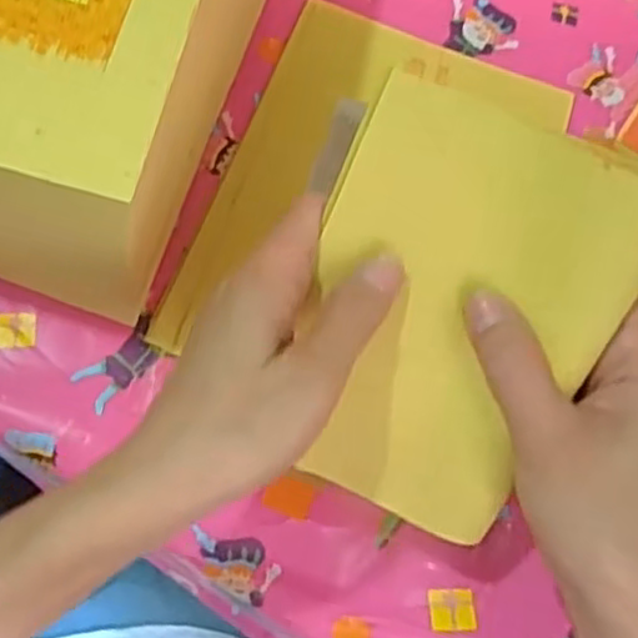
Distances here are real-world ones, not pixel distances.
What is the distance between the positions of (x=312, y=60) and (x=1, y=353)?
0.24m

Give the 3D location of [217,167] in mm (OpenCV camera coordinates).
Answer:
(-56, -84, 448)

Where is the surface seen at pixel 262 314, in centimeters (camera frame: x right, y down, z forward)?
(-1.9, -0.2, 28.0)

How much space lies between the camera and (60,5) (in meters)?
0.29

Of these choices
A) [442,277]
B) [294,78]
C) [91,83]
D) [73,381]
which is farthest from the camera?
[294,78]

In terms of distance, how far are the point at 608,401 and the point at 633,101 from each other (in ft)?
0.83

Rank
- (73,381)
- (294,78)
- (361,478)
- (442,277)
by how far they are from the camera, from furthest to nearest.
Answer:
(294,78) > (73,381) > (361,478) > (442,277)

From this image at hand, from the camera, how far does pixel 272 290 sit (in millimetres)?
284

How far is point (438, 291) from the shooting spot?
31.7 centimetres

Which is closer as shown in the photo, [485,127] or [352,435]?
[485,127]

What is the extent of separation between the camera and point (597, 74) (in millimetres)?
500

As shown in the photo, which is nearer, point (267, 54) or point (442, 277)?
point (442, 277)

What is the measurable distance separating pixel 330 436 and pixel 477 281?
8.6 centimetres

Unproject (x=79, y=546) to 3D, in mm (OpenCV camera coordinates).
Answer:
(-77, 72, 268)

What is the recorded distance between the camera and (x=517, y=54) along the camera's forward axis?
49.6cm

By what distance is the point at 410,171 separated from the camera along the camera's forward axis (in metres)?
0.30

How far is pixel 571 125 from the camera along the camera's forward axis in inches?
19.11

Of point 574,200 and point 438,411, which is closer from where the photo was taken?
point 574,200

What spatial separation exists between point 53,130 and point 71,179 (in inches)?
0.80

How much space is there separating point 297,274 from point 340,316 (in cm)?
2.2

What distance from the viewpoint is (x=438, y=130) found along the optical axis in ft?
0.97

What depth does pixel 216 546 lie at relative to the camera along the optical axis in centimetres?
40.4

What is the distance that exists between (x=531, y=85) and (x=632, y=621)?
11.92 inches
